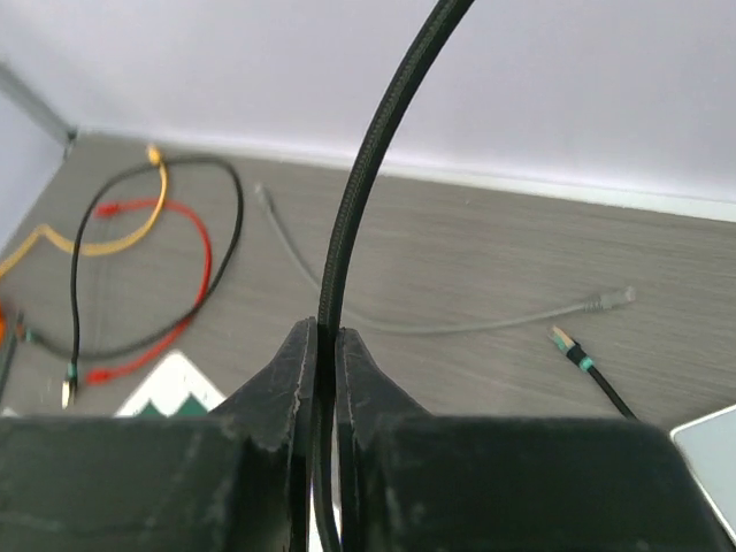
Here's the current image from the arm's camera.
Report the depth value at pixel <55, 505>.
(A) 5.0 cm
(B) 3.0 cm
(B)
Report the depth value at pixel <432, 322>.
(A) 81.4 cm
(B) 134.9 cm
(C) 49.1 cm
(C)
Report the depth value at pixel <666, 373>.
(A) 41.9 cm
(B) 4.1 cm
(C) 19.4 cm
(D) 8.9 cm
(A)
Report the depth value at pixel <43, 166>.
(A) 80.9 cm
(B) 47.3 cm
(A)
